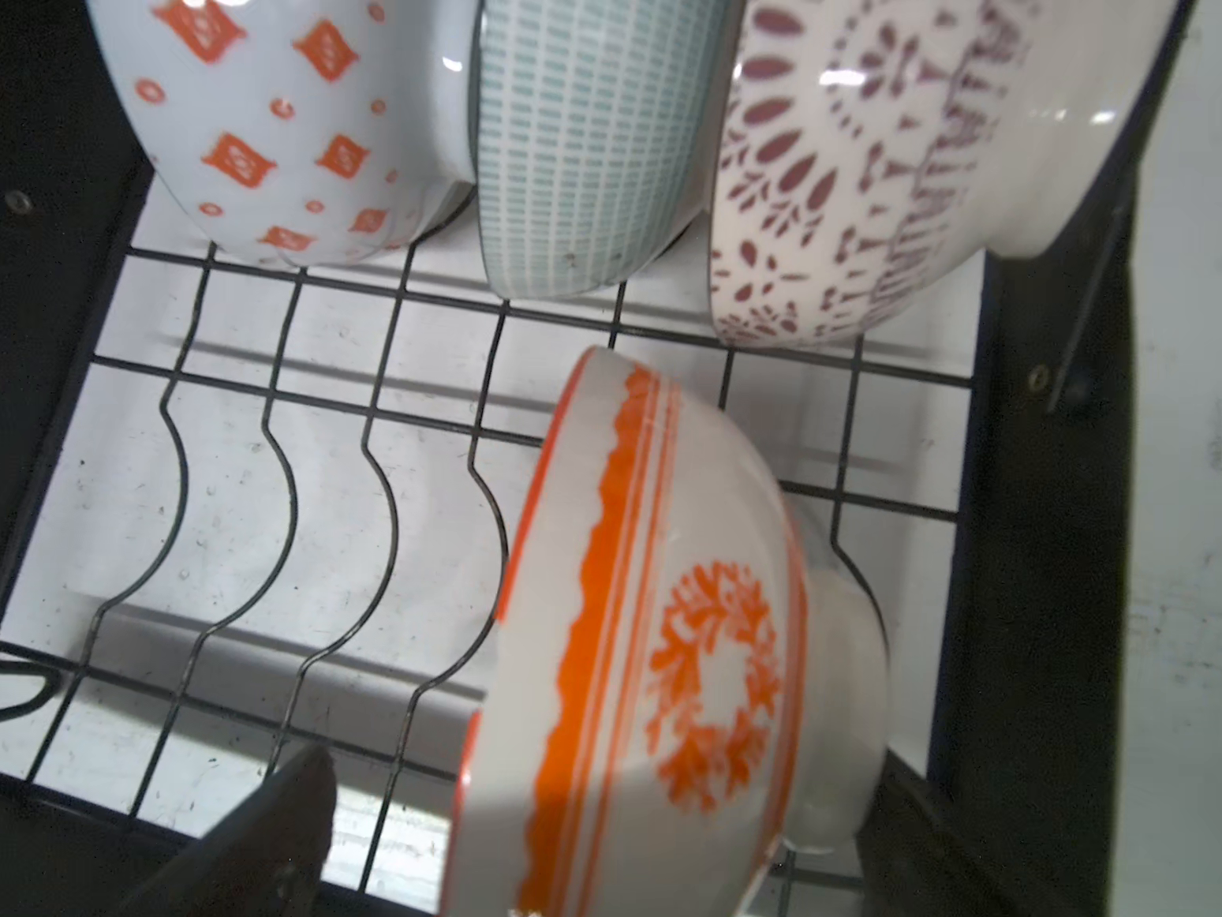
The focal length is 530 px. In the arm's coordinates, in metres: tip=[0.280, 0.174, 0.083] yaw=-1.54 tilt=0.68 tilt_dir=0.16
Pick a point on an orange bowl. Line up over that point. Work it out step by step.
Orange bowl: pixel (659, 656)
Spot straight below the gripper: (620, 693)
Error right in the picture ≈ 0.012 m
Error up in the picture ≈ 0.023 m
Picture right, in the arm's axes = (cos(yaw), sin(yaw)) = (cos(-1.54), sin(-1.54)) = (0.031, -1.000)
Picture up, in the arm's axes = (-sin(yaw), cos(yaw)) = (1.000, 0.031)
Move = error right × picture right + error up × picture up = 0.012 × (0.031, -1.000) + 0.023 × (1.000, 0.031) = (0.023, -0.011) m
Target = tip + move = (0.280, 0.174) + (0.023, -0.011) = (0.303, 0.163) m
Distance to move = √(0.023² + (-0.011)²) = 0.025 m
Lined up to begin with (within 0.02 m)? 0.025 ≥ 0.02, so no
